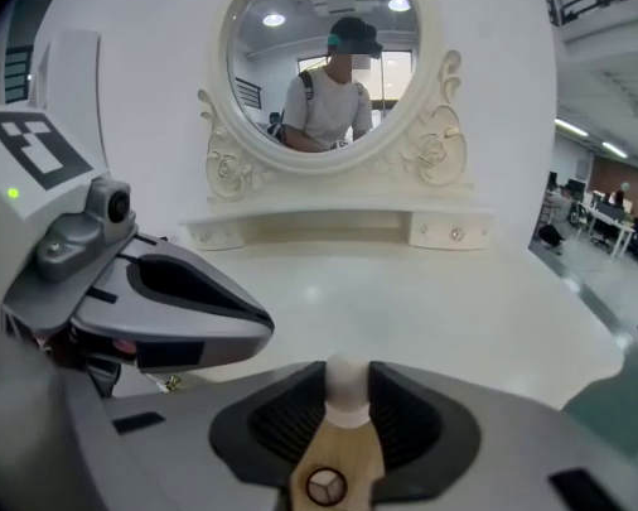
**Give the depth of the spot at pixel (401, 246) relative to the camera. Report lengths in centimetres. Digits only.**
35.7

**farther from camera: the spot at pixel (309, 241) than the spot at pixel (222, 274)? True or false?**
True.

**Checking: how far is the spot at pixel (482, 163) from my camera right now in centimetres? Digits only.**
31.7

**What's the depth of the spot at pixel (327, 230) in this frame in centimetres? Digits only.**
47.6

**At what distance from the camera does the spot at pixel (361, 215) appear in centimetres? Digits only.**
45.5

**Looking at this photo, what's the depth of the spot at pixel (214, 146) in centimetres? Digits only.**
45.5

